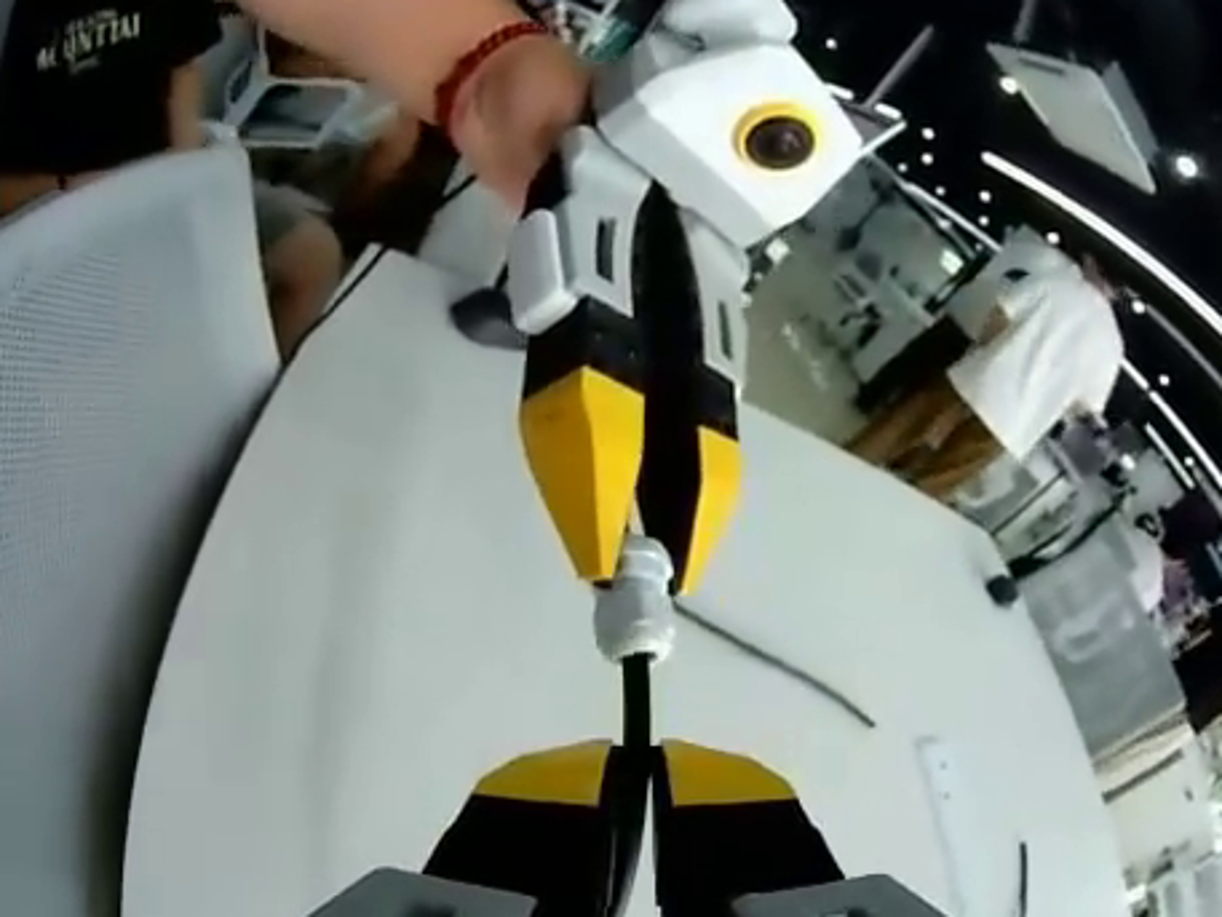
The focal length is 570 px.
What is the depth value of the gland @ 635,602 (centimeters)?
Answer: ~12.3 cm
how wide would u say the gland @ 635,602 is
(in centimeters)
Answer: ~1.8 cm
